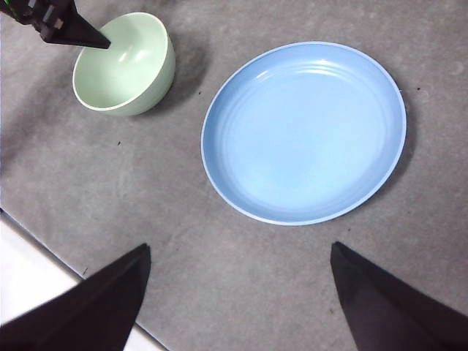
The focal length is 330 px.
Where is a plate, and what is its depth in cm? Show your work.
Position in the image: (303, 131)
Edges: (210, 180), (397, 87)
Apparent span = sqrt((397 - 210)**2 + (180 - 87)**2) = 209 px
Physical span ~ 19.8 cm
Distance from the camera = focal length * physical span / apparent span = 330 * 19.8 / 209 = 31.3 cm
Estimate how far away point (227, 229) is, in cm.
33.8
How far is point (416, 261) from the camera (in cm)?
27.6
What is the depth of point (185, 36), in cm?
45.7
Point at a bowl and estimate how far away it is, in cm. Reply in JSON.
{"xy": [124, 65], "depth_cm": 45.4}
